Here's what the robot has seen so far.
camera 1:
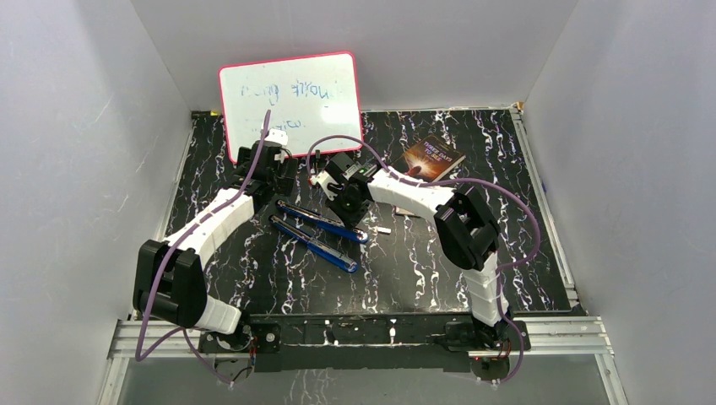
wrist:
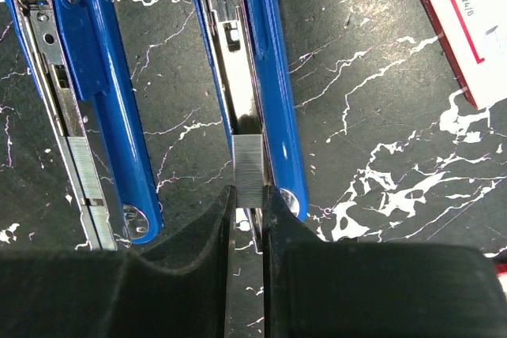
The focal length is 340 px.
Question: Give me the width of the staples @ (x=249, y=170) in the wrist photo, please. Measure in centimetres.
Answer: 1.3 centimetres

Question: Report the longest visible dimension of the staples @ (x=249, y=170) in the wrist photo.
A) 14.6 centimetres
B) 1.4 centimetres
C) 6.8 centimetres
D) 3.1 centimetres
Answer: D)

